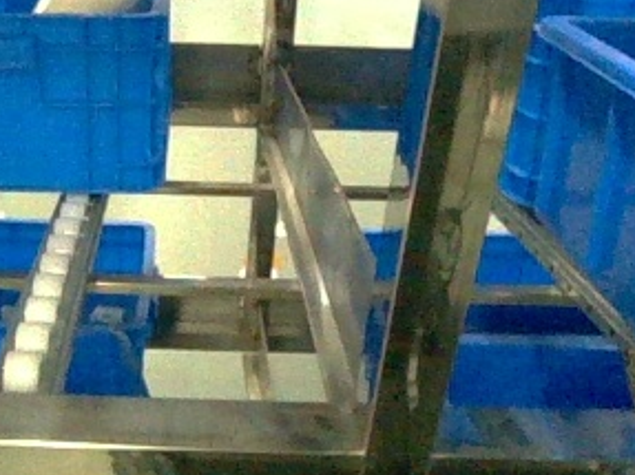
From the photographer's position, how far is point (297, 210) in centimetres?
81.8

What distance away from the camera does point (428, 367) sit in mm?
471

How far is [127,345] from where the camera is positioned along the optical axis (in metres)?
0.94

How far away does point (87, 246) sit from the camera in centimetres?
72.2

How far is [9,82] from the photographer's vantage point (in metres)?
0.72

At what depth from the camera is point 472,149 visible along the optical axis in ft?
1.31

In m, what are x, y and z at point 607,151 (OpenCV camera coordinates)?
(0.195, -0.061, 0.638)

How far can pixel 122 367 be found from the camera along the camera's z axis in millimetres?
957

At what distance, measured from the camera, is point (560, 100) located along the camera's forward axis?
720mm

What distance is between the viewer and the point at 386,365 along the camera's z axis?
469mm
